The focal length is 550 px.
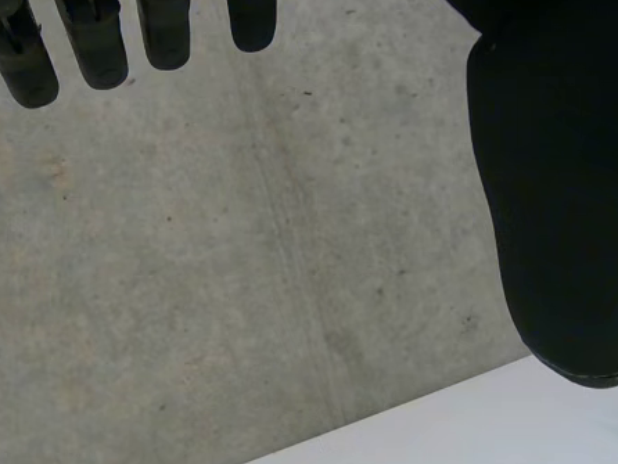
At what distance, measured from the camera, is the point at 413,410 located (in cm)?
69.1

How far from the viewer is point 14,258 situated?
0.605 meters

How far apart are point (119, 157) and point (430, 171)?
403 mm

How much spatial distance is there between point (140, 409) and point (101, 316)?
12.1 cm

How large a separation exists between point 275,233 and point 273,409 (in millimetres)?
222

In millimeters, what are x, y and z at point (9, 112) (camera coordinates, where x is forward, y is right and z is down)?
(613, -348, -138)

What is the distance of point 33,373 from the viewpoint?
0.602 m

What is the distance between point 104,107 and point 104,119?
15 mm

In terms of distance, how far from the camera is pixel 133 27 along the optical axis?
0.653 meters

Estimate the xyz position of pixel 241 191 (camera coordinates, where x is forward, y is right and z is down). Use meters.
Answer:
(0.679, -0.085, -0.050)

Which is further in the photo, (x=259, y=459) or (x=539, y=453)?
(x=259, y=459)

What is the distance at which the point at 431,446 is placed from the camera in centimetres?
58.9

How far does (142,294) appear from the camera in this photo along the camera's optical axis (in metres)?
0.640

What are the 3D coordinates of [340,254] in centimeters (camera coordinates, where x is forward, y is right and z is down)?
(70.9, 3.9, 2.9)

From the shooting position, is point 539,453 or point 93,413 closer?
point 539,453

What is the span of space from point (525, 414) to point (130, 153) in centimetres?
54.6

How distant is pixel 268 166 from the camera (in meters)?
0.690

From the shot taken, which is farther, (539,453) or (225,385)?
(225,385)

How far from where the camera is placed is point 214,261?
66.5 centimetres

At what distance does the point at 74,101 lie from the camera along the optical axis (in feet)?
2.076

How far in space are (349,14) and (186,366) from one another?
49.8cm
